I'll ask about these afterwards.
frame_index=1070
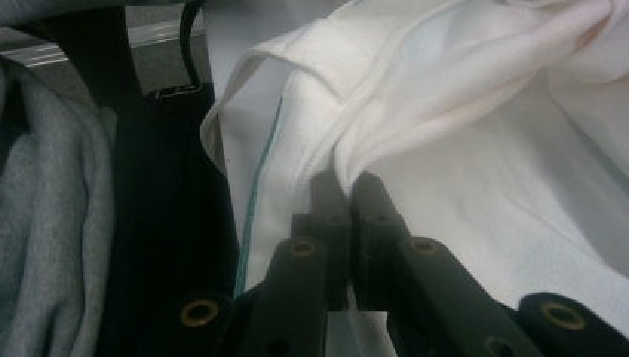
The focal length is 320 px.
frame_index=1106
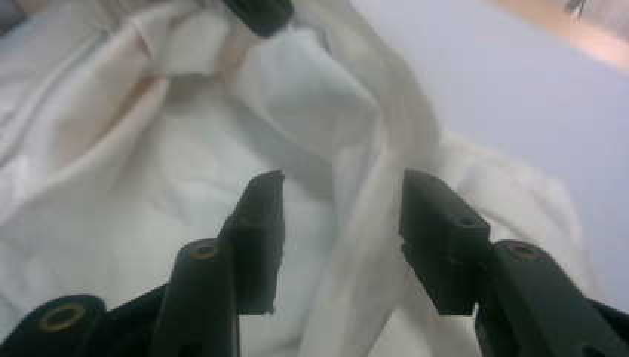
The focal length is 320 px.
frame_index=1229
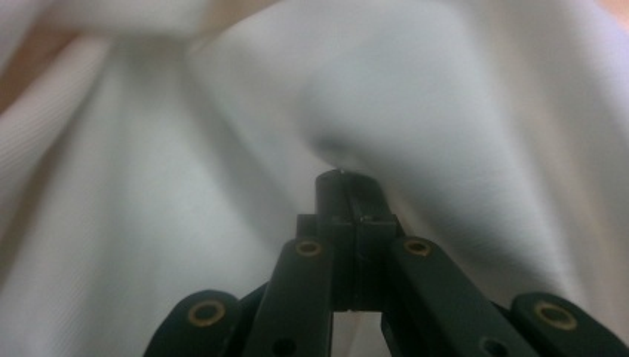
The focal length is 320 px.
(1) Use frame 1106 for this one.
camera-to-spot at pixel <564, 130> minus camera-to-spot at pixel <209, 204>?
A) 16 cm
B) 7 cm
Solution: B) 7 cm
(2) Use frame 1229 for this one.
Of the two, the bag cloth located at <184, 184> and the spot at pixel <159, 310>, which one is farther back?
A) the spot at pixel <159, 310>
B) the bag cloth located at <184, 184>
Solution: B) the bag cloth located at <184, 184>
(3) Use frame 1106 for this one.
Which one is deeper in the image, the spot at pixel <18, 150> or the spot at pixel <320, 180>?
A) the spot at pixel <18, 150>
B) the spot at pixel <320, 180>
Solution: B) the spot at pixel <320, 180>
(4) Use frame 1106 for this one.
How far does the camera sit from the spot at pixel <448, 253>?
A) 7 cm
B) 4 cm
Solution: A) 7 cm
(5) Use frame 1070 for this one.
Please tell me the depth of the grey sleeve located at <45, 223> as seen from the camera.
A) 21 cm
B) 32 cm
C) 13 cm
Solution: A) 21 cm
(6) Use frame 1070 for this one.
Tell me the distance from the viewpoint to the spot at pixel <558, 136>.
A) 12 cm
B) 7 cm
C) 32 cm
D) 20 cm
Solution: D) 20 cm
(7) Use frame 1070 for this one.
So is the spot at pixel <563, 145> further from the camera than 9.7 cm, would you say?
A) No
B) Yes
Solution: B) Yes
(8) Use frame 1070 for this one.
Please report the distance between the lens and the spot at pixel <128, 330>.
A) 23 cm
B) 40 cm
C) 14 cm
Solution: A) 23 cm
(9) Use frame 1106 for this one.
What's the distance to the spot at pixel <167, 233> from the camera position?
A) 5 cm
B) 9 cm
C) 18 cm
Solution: C) 18 cm
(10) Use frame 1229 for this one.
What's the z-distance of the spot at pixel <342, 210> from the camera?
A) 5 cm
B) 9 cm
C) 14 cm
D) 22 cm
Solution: B) 9 cm
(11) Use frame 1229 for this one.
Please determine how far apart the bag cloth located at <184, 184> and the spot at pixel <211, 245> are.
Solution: 3 cm
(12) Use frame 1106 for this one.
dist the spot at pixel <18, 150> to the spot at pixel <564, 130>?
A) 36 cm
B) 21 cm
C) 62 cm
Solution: A) 36 cm
